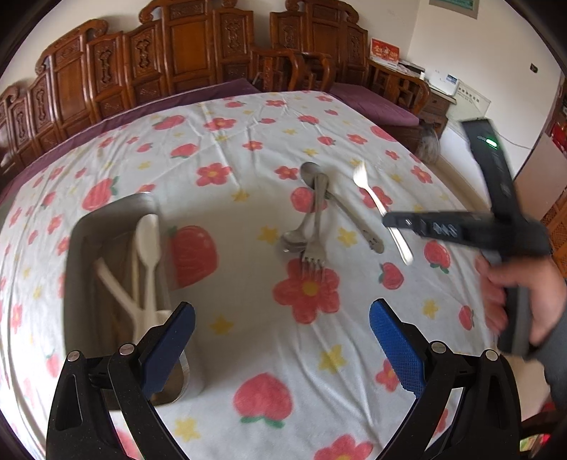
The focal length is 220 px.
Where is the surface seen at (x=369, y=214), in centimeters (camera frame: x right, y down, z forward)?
(11.7, -2.2, 28.3)

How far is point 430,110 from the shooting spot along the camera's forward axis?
3.555 ft

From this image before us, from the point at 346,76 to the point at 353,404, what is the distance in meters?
1.602

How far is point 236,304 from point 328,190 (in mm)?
199

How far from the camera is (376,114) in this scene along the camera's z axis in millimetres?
814

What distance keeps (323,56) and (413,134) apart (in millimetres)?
685

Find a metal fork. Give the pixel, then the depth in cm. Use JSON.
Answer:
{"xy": [315, 230], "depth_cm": 25.7}

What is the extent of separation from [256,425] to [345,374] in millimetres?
91

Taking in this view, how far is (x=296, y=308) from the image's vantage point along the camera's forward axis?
0.198m

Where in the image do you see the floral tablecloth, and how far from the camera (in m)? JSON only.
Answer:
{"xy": [248, 149], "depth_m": 0.353}

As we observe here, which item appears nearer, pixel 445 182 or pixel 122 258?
pixel 122 258

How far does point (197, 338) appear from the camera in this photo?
170mm

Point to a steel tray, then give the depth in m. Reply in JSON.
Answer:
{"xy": [105, 220], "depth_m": 0.196}

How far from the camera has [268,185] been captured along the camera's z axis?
29.9 cm

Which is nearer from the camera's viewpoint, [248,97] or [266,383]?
[266,383]

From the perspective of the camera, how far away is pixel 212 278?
20.9 cm

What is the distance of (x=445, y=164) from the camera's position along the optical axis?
4.483 ft

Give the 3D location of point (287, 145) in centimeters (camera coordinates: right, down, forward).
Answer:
(0.7, -15.1, 37.0)

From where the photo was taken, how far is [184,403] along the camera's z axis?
13.0 centimetres

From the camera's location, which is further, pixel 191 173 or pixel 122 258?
pixel 191 173

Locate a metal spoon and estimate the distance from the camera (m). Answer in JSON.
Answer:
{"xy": [340, 205], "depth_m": 0.285}
